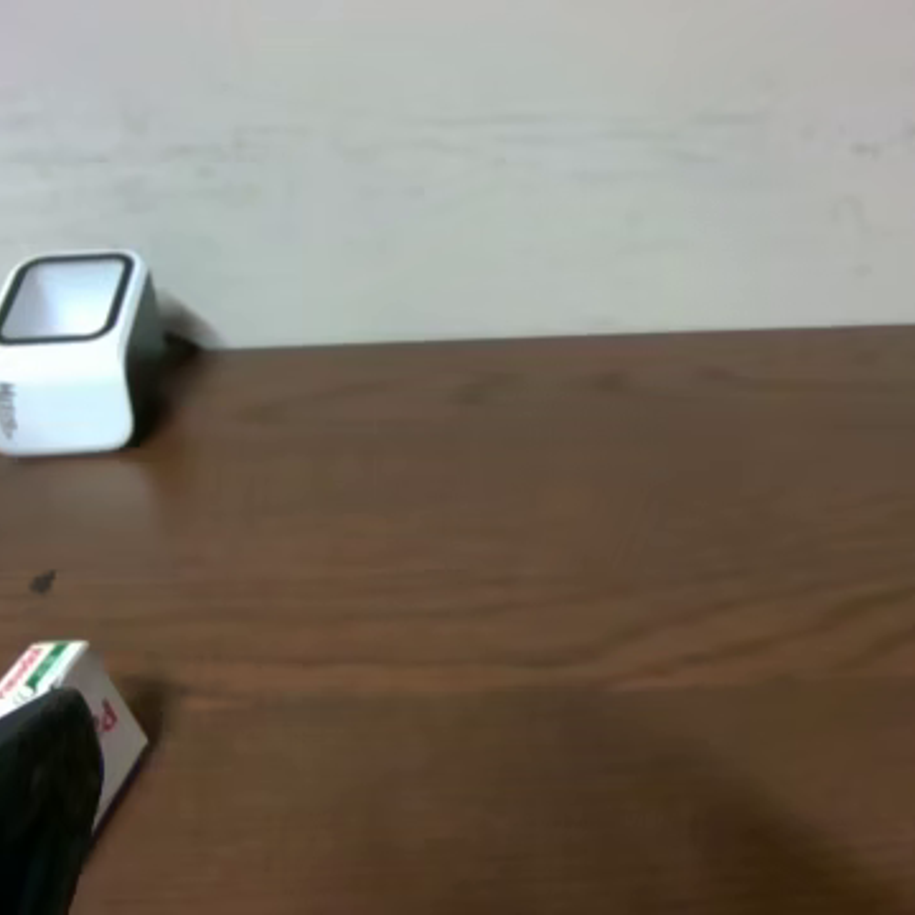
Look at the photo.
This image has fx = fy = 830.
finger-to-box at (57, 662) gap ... 22.4 centimeters
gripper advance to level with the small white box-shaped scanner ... 36.9 centimeters
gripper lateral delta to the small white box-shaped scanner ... Left: 24.4 centimeters
